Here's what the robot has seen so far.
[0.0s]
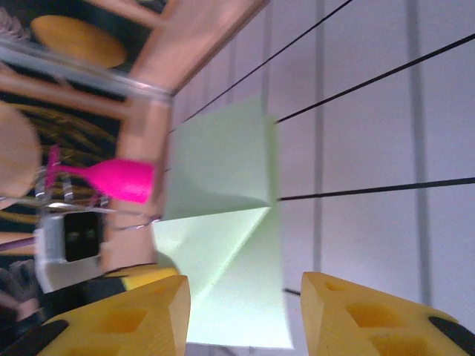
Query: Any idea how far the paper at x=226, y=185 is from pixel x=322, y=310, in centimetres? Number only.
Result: 16.0
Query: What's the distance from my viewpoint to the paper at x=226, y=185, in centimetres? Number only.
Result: 22.4
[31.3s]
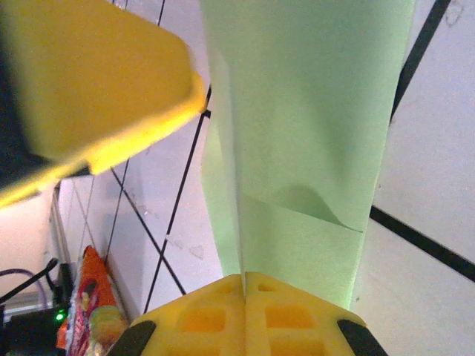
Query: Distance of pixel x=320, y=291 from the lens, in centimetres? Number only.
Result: 10.0
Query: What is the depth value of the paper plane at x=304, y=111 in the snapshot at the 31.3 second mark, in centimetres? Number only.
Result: 10.8
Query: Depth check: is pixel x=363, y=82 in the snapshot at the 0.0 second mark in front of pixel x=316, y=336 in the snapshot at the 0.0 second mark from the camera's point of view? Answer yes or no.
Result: no
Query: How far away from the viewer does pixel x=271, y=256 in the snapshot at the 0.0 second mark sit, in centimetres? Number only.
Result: 20.2
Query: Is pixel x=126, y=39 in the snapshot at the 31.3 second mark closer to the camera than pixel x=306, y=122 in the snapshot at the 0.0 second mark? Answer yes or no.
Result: yes
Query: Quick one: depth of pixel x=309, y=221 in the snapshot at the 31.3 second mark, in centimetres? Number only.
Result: 10.6
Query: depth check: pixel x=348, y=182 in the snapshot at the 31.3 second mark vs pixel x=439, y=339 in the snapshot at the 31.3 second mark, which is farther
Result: pixel x=348, y=182 in the snapshot at the 31.3 second mark
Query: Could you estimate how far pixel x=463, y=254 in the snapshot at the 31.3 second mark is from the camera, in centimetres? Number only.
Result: 7.1
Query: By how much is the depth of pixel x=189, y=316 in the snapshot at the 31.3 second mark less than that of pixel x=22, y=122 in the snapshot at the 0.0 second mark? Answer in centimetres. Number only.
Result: 58.0
